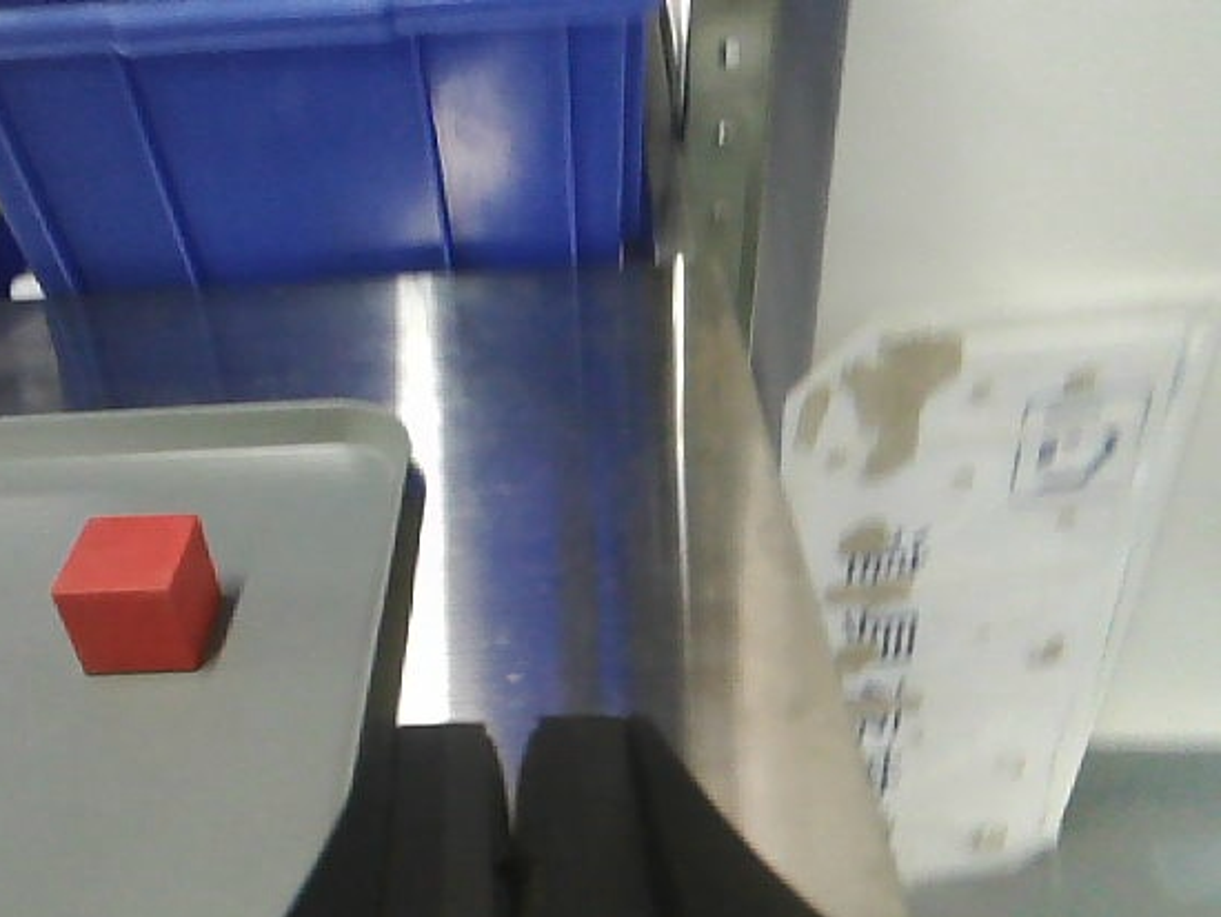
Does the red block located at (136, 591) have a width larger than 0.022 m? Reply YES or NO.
YES.

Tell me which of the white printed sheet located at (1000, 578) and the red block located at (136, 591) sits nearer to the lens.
The red block.

